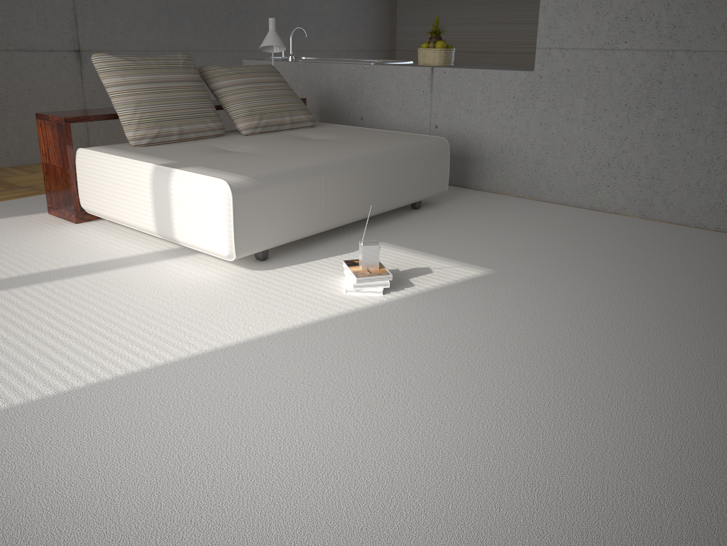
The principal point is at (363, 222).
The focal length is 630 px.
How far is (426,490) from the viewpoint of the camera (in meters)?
1.77

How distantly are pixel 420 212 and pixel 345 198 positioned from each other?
93cm

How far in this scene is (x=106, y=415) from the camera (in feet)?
6.87

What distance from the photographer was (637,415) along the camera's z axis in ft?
7.01

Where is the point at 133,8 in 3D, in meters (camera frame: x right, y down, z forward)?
(-2.50, -2.33, 6.81)

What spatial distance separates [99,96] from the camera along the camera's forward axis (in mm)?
6697

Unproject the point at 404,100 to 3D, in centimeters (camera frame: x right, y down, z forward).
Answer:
(37, -111, 573)

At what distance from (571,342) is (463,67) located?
11.4 feet

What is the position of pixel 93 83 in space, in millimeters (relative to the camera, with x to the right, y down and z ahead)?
(-2851, -1467, 6624)

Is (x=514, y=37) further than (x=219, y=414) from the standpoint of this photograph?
Yes

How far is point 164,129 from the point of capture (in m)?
4.27

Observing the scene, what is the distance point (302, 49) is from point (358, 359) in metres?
7.10

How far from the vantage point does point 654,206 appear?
4.54 meters

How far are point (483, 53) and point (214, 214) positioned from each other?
7246mm

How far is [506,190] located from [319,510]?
3950mm

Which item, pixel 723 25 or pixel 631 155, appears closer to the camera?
pixel 723 25

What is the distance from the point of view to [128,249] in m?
3.75

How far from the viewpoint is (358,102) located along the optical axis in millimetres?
6070

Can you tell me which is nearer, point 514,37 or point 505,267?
point 505,267

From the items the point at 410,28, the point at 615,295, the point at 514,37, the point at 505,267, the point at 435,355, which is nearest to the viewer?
the point at 435,355

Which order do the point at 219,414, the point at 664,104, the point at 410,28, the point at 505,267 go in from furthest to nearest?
the point at 410,28 > the point at 664,104 > the point at 505,267 > the point at 219,414

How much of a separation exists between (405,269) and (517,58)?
6.66 m

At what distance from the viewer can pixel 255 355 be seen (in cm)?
251
